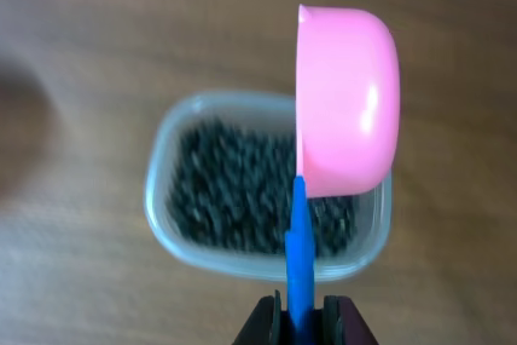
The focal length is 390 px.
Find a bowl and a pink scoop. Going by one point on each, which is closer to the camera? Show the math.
Bowl: pixel (259, 111), depth ≈ 28.1 cm
Pink scoop: pixel (348, 80), depth ≈ 12.4 cm
Comparison: 12.4 < 28.1
Closer: pink scoop
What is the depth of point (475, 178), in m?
0.367
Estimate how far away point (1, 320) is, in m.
0.273
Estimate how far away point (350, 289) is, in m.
0.319
